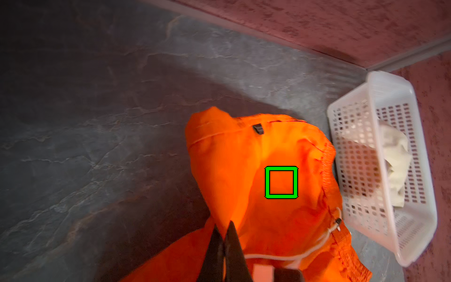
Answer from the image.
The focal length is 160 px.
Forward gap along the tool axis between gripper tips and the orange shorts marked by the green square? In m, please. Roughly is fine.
0.17 meters
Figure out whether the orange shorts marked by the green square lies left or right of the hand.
right
